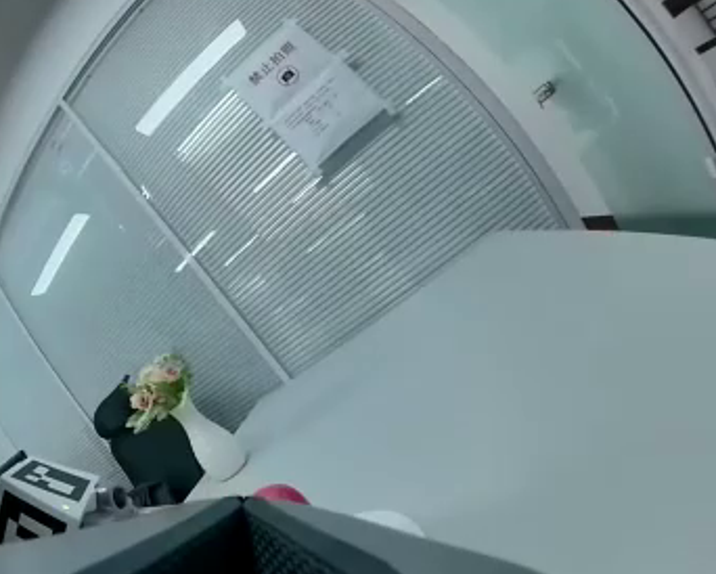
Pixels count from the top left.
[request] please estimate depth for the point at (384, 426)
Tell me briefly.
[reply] About 42.5 centimeters.
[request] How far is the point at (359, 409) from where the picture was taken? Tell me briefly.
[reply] I'd say 52.4 centimeters.
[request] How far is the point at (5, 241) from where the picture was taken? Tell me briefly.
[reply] Looks like 105.2 centimeters.
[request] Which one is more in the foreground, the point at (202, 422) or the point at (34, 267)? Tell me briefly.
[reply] Closer: the point at (202, 422)
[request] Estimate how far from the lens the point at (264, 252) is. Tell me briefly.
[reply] 107.6 centimeters from the camera.
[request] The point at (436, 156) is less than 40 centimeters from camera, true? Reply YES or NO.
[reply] NO.
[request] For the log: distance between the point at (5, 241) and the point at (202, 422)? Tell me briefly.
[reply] Roughly 172.0 centimeters in a straight line.
